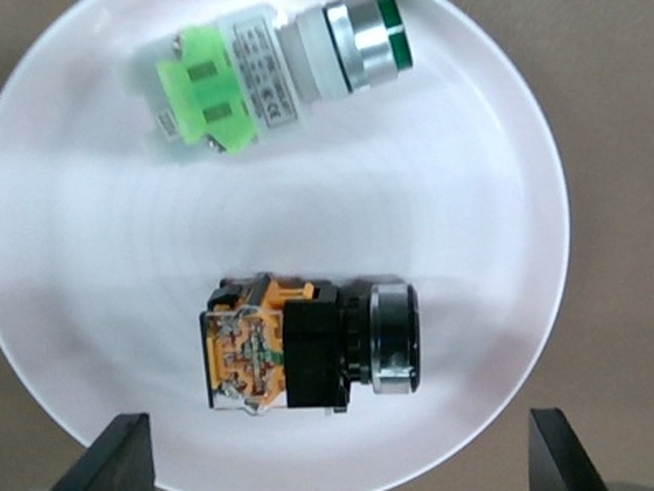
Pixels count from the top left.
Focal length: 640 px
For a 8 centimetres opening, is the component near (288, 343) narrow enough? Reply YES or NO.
YES

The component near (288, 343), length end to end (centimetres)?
6.6 centimetres

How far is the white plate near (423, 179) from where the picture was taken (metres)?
0.214 metres

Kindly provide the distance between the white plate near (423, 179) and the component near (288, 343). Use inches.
2.7 inches

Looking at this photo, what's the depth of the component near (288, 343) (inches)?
7.6 inches

